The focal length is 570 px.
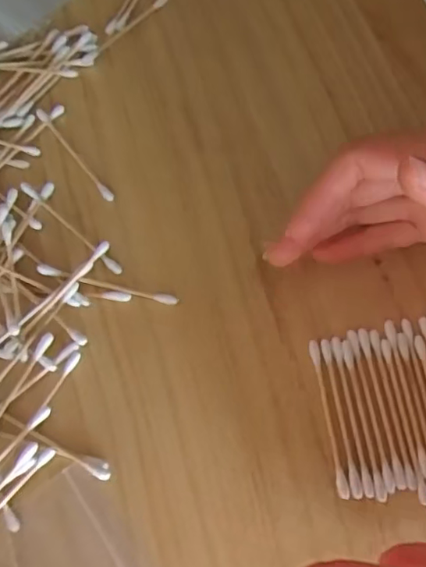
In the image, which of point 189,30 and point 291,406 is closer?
point 291,406

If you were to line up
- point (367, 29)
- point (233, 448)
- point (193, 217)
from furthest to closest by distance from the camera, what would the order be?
point (367, 29)
point (193, 217)
point (233, 448)

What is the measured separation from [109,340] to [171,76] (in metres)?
0.167

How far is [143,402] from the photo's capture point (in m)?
0.278

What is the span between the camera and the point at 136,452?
10.68 inches

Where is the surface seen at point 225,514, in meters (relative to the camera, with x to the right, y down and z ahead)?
(0.006, 0.102, 0.260)

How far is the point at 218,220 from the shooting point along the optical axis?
30.8cm

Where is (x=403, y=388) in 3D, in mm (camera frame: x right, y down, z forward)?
(89, 49, 267)

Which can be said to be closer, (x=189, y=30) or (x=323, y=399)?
(x=323, y=399)

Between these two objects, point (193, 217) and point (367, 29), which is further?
point (367, 29)

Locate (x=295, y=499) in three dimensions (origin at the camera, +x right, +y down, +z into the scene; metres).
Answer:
(0.037, 0.095, 0.259)

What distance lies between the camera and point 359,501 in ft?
0.837

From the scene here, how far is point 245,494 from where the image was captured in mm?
262

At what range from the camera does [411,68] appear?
0.330 meters

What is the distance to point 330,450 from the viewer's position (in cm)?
26.2

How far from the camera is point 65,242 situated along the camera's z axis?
30.6 centimetres

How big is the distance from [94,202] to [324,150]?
13.1 cm

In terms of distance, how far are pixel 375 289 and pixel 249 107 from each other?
13.1cm

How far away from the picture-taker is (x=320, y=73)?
335 millimetres

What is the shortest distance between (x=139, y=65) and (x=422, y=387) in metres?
0.247

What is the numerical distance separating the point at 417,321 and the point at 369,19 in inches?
7.75

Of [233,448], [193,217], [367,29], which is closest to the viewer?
[233,448]

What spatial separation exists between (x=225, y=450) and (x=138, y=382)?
5.2cm
